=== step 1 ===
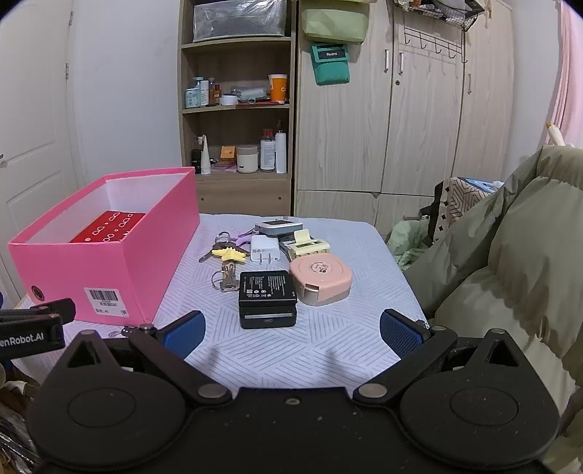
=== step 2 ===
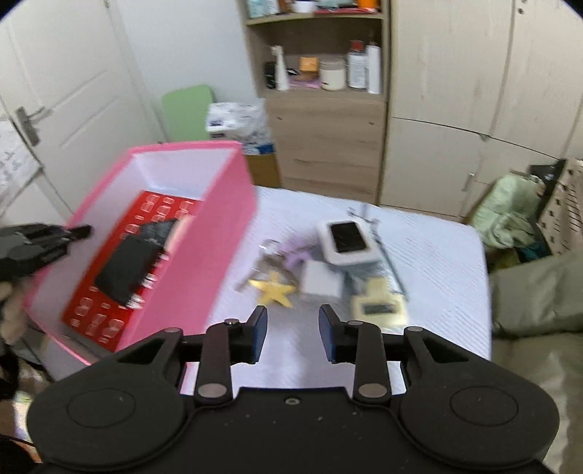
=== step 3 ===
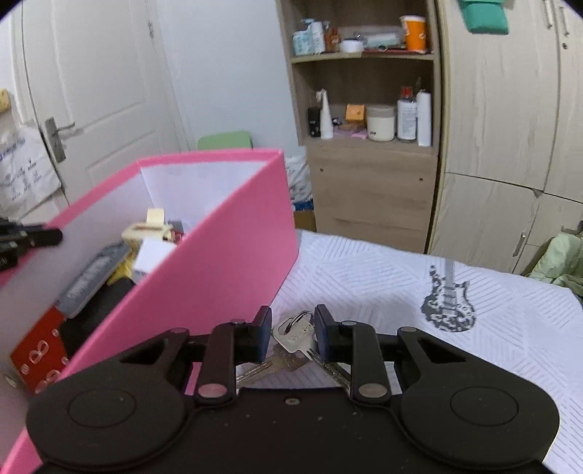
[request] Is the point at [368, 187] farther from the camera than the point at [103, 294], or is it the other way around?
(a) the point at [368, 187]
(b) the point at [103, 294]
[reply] a
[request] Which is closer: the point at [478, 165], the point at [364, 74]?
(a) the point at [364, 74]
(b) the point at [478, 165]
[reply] b
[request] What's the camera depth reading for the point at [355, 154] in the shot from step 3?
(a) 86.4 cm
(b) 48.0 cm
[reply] a
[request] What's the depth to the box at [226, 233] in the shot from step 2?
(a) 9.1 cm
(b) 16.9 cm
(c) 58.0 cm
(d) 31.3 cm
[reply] d
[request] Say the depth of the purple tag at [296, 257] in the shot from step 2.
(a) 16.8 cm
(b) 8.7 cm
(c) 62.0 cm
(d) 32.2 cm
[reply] d
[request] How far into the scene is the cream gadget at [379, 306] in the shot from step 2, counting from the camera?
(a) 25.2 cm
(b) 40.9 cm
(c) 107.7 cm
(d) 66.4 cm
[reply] a
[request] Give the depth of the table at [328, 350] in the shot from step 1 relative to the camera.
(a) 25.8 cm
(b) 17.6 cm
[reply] a
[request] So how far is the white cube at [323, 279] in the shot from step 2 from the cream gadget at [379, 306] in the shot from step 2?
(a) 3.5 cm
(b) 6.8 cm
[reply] b
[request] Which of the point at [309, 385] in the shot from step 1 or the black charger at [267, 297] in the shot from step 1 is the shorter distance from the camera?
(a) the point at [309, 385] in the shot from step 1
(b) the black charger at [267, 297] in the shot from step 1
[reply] a
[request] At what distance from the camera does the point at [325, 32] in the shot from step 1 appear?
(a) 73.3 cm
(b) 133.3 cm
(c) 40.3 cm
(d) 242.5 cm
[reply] a
